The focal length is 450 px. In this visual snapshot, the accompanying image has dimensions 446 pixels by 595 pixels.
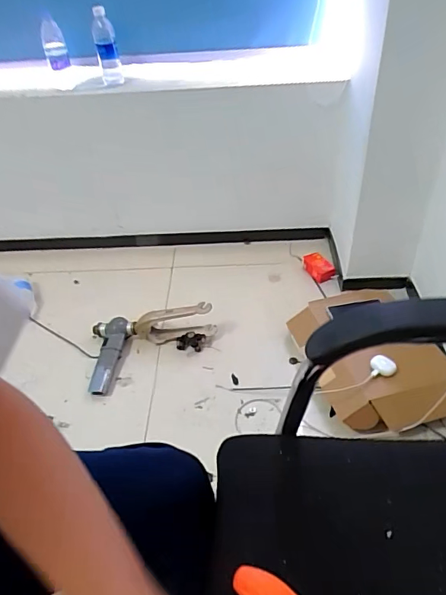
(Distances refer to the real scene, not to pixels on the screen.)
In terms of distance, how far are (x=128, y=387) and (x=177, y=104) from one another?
0.87 meters

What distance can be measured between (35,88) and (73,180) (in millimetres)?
401

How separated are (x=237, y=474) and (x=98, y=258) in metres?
1.29

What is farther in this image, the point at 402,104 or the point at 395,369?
the point at 402,104

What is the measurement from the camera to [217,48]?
56.31 inches

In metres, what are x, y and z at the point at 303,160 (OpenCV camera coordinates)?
(0.286, -0.484, 1.592)

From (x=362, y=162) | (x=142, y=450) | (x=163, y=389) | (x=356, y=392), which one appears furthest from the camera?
(x=362, y=162)

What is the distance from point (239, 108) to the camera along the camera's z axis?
1.42m

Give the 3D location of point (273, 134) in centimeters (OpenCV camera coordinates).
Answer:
(17.0, -54.7, 151.5)

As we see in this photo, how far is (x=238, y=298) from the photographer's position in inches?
59.75

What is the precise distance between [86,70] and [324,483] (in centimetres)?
133.4

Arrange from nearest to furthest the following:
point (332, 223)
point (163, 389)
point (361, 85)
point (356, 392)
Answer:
1. point (356, 392)
2. point (163, 389)
3. point (361, 85)
4. point (332, 223)

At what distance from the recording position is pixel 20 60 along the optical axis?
133.7cm

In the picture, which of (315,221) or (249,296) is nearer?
(249,296)

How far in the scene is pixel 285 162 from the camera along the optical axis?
161.9 cm

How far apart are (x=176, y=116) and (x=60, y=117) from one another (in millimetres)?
403

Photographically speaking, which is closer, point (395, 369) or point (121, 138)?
point (395, 369)

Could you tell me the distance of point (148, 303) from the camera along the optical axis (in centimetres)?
155.9

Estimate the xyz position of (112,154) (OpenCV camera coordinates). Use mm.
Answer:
(-408, -525, 1669)

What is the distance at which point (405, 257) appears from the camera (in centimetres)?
162.0

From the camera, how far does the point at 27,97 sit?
138.0 centimetres

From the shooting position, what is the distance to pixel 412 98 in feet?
4.05

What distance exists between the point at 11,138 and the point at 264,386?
127.1 centimetres
